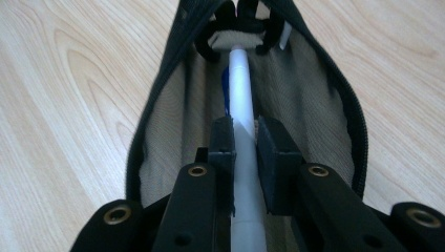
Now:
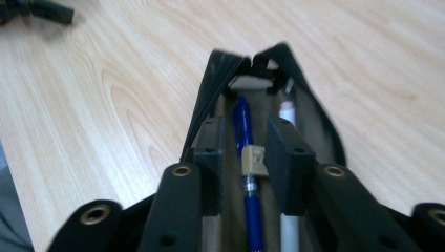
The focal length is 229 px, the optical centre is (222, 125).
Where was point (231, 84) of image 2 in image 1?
[212, 42]
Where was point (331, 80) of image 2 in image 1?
[335, 35]
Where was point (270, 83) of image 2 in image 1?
[260, 39]
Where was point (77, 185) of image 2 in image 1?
[29, 171]
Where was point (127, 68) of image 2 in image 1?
[86, 27]
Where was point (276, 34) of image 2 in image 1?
out of view
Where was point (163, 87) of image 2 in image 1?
[131, 49]
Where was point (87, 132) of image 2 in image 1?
[39, 107]
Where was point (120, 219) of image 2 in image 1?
on the gripper
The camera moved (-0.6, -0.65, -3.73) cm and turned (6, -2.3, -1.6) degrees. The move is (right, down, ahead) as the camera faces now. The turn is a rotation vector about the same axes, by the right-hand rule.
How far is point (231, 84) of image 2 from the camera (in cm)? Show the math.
Same point in image 1: (212, 42)
Lens distortion: small
With the camera's turn undone = (212, 42) rotated by (-6, 2.3, 1.6) degrees = (223, 68)
Disparity in y = 68 - 84 = -16 px
Pixels from centre = 68 - 125 = -57 px
Depth = (focal length · move down - pixels from centre · move ahead) / disparity = (229 · (-0.65) - (-57) · (-3.73)) / (-16) = (-148.85 - 212.61) / (-16) = -361.46 / (-16) = 22.6 cm
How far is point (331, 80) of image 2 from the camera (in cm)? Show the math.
Same point in image 1: (335, 35)
Lens distortion: small
With the camera's turn undone = (335, 35) rotated by (-6, 2.3, 1.6) degrees = (345, 63)
Disparity in y = 63 - 80 = -17 px
Pixels from centre = 63 - 125 = -62 px
Depth = (focal length · move down - pixels from centre · move ahead) / disparity = (229 · (-0.65) - (-62) · (-3.73)) / (-17) = (-148.85 - 231.26) / (-17) = -380.11 / (-17) = 22.4 cm
